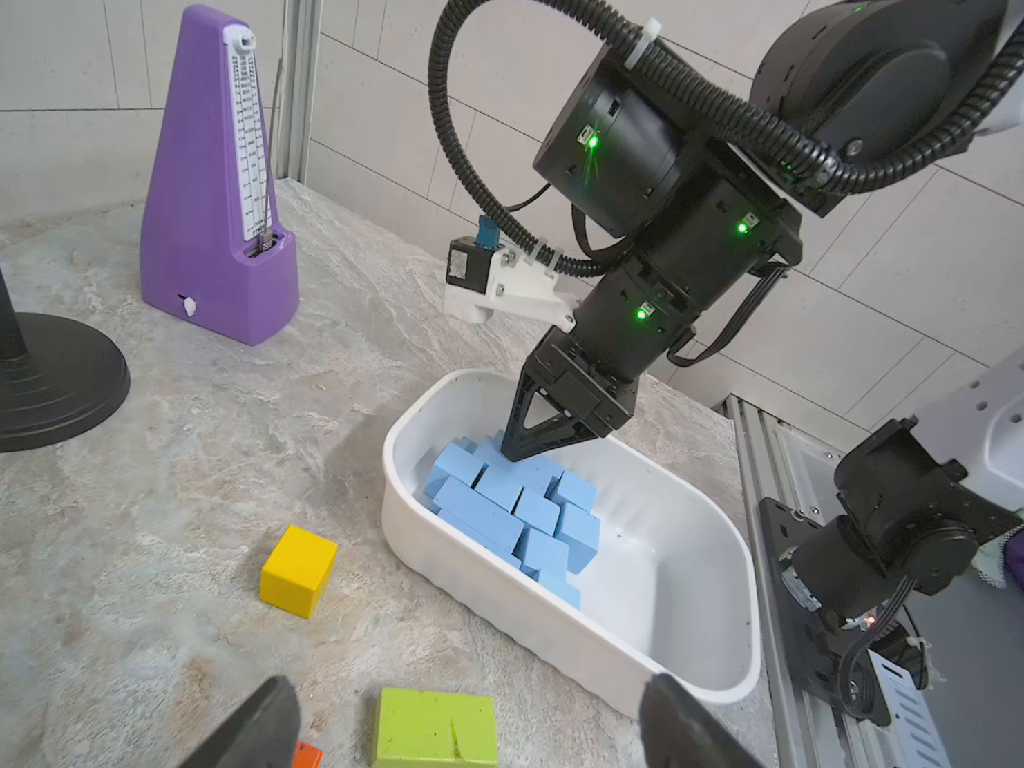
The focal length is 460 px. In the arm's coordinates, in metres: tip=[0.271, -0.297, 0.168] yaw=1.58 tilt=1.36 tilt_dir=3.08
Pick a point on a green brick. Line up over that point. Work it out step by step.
Green brick: at (434, 732)
Going straight down, the gripper lands: below the image
Offset right in the image ≈ 0.025 m
Offset up in the image ≈ 0.043 m
Image right, in the arm's axes = (cos(yaw), sin(yaw)) = (cos(1.58), sin(1.58)) = (-0.009, 1.000)
Image up, in the arm's axes = (-sin(yaw), cos(yaw)) = (-1.000, -0.009)
Move = offset right × image right + offset up × image up = 0.025 × (-0.009, 1.000) + 0.043 × (-1.000, -0.009) = (-0.043, 0.025) m
Target = tip + move = (0.271, -0.297) + (-0.043, 0.025) = (0.228, -0.272) m
Distance to move = √((-0.043)² + 0.025²) = 0.050 m
Lined up before the move (within 0.02 m)? 0.050 ≥ 0.02, so no
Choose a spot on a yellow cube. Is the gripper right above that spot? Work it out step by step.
Yellow cube: at (298, 570)
Going straight down, the gripper lands: below the image
Offset right in the image ≈ -0.054 m
Offset up in the image ≈ 0.099 m
Image right, in the arm's axes = (cos(yaw), sin(yaw)) = (cos(1.58), sin(1.58)) = (-0.009, 1.000)
Image up, in the arm's axes = (-sin(yaw), cos(yaw)) = (-1.000, -0.009)
Move = offset right × image right + offset up × image up = -0.054 × (-0.009, 1.000) + 0.099 × (-1.000, -0.009) = (-0.099, -0.055) m
Target = tip + move = (0.271, -0.297) + (-0.099, -0.055) = (0.172, -0.352) m
Distance to move = √((-0.099)² + (-0.055)²) = 0.113 m
Lined up (within 0.02 m)? 0.113 ≥ 0.02, so no
